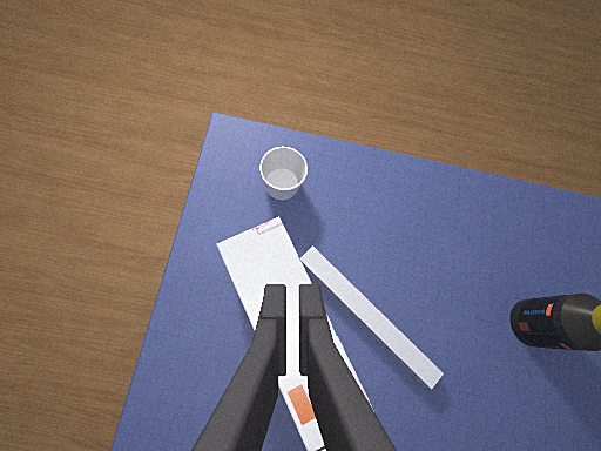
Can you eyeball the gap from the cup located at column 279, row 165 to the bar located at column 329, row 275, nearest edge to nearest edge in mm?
65
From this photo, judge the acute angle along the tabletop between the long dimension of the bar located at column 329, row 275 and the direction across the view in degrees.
44
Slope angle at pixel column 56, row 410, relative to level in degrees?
0
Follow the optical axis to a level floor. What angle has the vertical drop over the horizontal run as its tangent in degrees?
73
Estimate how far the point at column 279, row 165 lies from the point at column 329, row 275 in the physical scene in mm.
146
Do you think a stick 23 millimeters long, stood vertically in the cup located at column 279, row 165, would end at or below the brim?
yes
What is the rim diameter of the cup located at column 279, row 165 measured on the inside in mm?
49
